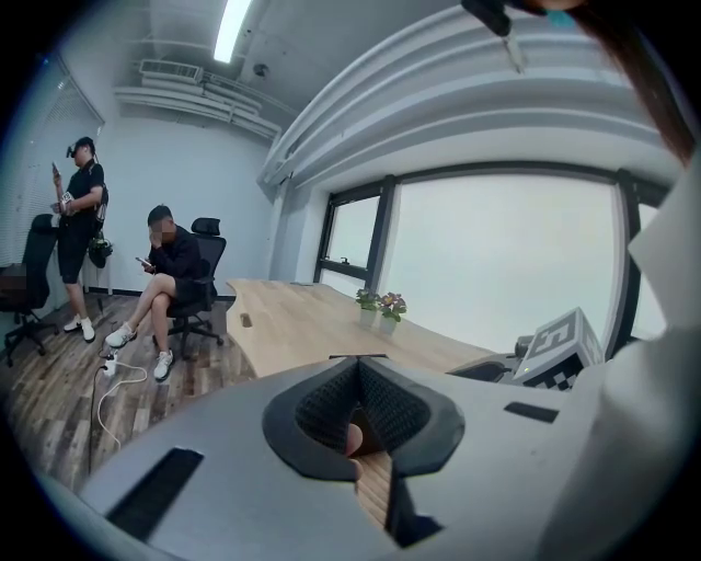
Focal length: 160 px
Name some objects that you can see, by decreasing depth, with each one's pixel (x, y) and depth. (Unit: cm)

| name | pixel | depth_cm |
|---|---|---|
| potted flower plant | [368, 300] | 62.4 |
| potted flower plant | [392, 305] | 58.3 |

